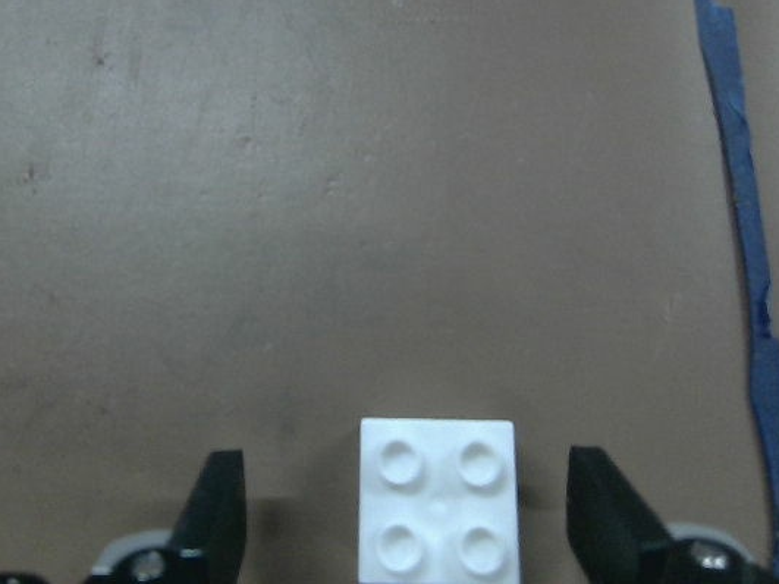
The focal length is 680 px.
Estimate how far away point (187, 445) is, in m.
0.162
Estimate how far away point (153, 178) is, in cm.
18.1
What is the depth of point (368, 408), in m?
0.162
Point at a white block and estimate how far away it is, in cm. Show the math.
Position in the image: (436, 477)
Edge pixels: (360, 501), (515, 501)
Span in pixels = 515 - 360 = 155 px
Real span ~ 3.1 cm
Depth = focal length * real span / span in pixels = 680 * 3.1 / 155 = 13.6 cm
